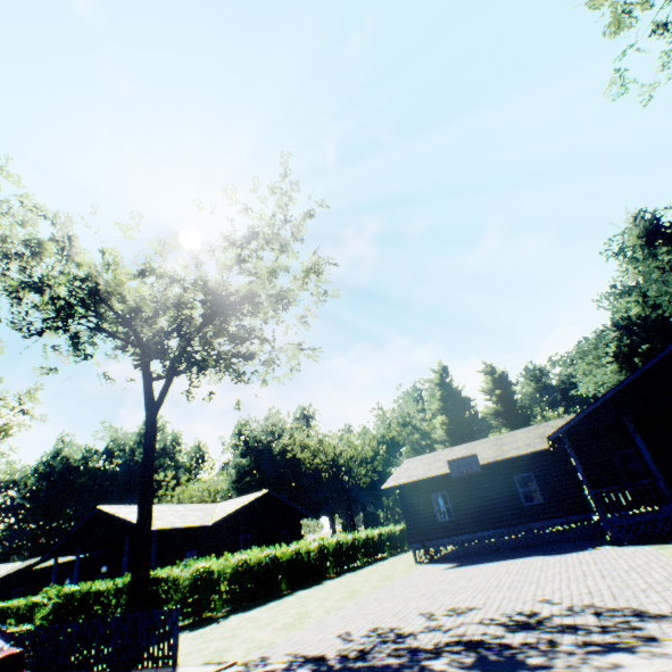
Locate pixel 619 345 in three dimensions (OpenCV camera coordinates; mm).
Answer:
(25776, 914, 32751)

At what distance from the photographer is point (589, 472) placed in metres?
19.0

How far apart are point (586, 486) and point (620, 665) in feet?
41.1

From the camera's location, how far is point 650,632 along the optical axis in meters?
5.54

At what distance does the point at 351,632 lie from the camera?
9043 millimetres

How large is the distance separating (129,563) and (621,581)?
32521mm

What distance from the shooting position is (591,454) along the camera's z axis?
63.0 ft

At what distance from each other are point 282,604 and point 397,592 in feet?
19.8

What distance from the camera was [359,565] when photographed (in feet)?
92.9

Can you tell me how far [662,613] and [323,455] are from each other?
65.2 m

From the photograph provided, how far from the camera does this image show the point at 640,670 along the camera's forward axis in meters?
4.38

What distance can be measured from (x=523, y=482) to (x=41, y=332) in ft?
110

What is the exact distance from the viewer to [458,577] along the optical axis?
1410 centimetres

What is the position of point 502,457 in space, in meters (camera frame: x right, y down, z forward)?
(9.35, 6.91, 20.22)

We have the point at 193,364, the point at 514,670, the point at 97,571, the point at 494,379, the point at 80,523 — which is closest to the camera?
the point at 514,670

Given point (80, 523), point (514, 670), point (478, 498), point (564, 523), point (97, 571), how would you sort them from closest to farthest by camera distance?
point (514, 670), point (564, 523), point (478, 498), point (80, 523), point (97, 571)

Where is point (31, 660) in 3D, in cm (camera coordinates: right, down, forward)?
(-981, 1047, 1162)

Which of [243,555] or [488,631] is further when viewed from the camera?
[243,555]

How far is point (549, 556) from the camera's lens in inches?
577

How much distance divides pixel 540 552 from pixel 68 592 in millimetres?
19143

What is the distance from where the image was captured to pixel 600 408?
15.7 metres

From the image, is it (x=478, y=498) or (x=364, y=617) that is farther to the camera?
(x=478, y=498)

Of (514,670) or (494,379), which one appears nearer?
(514,670)
